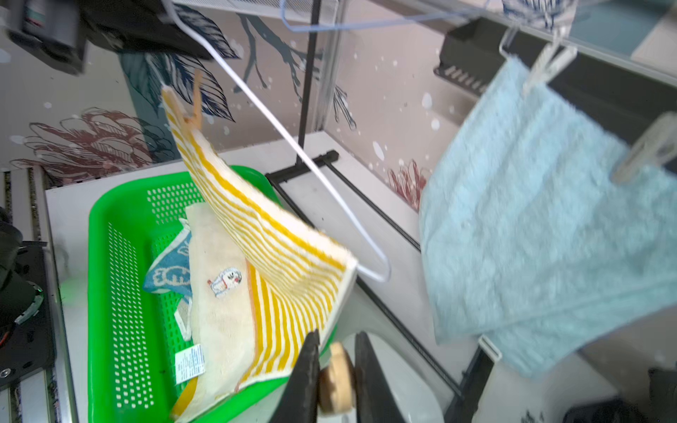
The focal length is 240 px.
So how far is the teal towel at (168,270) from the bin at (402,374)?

Approx. 0.392 m.

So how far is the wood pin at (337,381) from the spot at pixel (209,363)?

Approx. 0.325 m.

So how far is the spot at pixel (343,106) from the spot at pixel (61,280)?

Approx. 0.779 m.

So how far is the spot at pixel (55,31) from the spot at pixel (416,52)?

Approx. 0.647 m.

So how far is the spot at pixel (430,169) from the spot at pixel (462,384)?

Approx. 0.468 m.

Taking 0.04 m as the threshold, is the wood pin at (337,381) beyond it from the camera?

Yes.

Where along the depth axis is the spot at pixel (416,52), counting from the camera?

Approx. 0.598 m.

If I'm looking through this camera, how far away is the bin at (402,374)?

Approx. 0.345 m.

